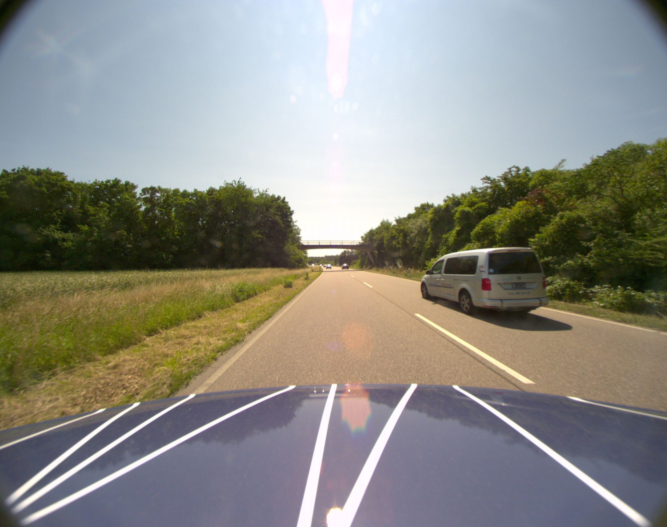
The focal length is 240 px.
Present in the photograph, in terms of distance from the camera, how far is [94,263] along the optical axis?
38249 millimetres

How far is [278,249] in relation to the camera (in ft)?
150

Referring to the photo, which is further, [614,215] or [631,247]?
[614,215]

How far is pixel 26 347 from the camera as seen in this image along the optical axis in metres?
3.60

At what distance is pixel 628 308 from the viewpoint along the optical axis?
3915 millimetres

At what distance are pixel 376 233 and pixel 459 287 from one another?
54.2m

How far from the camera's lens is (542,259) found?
4302 millimetres

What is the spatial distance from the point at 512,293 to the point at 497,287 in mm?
501

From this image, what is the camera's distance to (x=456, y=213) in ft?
77.8

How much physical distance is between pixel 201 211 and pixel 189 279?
103 feet

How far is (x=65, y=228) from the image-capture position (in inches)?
1523

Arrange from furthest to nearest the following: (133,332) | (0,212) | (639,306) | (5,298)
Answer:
(0,212) → (5,298) → (133,332) → (639,306)

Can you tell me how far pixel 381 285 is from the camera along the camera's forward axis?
55.2 feet

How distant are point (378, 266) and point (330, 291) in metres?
36.9

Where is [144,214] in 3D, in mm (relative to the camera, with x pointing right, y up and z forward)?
(-30170, 7761, 37978)

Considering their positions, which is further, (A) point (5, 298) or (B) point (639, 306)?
(A) point (5, 298)

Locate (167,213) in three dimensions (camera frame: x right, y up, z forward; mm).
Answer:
(-28231, 8380, 40419)

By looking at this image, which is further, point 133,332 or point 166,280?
point 166,280

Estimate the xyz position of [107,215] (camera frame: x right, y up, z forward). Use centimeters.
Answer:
(-3999, 844, 4203)

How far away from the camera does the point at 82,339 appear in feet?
12.9

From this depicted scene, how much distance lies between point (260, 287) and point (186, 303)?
5.47m

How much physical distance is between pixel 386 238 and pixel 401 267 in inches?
390

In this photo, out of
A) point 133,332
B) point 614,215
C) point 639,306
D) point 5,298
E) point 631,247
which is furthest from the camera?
point 614,215
